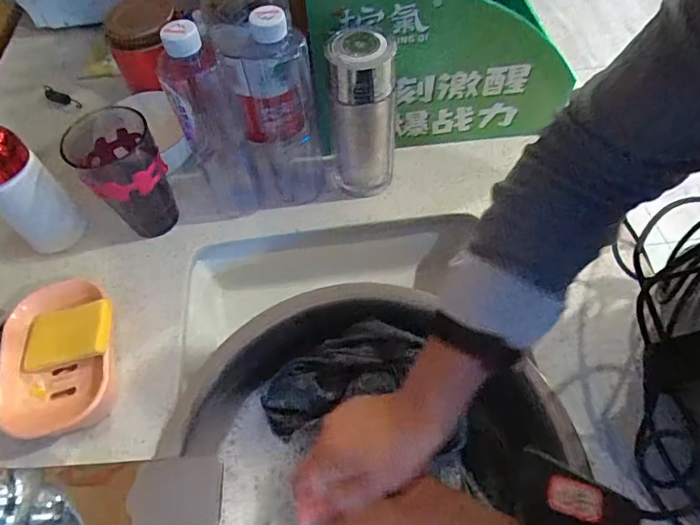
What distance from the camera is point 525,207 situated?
0.327 m

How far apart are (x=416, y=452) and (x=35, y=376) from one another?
35.5cm

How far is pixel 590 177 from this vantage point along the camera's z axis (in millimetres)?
306

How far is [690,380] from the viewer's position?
372mm

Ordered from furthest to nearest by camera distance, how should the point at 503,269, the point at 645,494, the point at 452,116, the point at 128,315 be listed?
the point at 452,116, the point at 128,315, the point at 645,494, the point at 503,269

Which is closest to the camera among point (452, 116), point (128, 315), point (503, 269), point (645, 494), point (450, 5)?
point (503, 269)

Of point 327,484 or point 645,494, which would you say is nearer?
point 327,484

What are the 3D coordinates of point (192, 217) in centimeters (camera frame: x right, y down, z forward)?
(-19.2, -5.5, 57.4)

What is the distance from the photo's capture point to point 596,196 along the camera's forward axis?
0.310 metres

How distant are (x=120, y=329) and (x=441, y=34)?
17.82 inches

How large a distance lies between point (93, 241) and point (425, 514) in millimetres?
461

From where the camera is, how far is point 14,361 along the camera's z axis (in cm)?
44.9

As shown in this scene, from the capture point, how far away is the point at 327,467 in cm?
35.2

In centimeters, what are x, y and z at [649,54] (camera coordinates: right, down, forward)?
(16.4, -11.5, 26.3)

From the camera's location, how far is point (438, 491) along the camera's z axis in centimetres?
34.6

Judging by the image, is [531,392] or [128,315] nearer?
[531,392]

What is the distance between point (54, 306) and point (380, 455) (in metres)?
0.350

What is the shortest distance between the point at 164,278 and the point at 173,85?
8.60 inches

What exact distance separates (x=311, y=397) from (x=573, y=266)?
27.5cm

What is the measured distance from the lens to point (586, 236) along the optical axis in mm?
328

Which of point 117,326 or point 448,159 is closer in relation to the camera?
point 117,326

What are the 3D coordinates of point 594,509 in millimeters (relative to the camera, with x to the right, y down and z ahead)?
(142, 143, 307)

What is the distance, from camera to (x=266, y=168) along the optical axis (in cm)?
59.9
